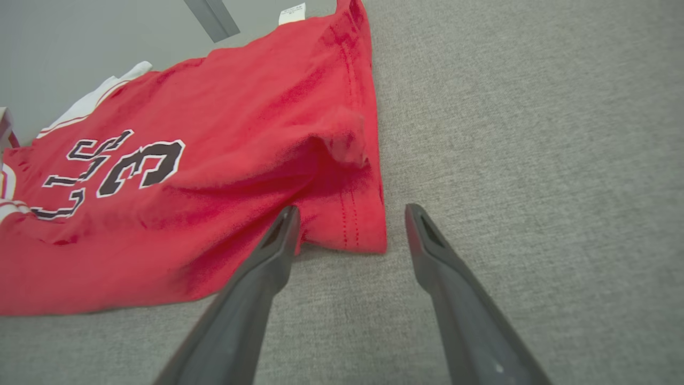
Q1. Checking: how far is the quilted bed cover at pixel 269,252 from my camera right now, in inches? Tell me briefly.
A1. No quilted bed cover in view, so I can't say.

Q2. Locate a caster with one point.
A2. I don't see a caster.

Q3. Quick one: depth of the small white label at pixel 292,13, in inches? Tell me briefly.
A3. Measured from the camera, the small white label at pixel 292,13 is 10.3 inches away.

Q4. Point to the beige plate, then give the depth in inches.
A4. No beige plate in view, so I can't say.

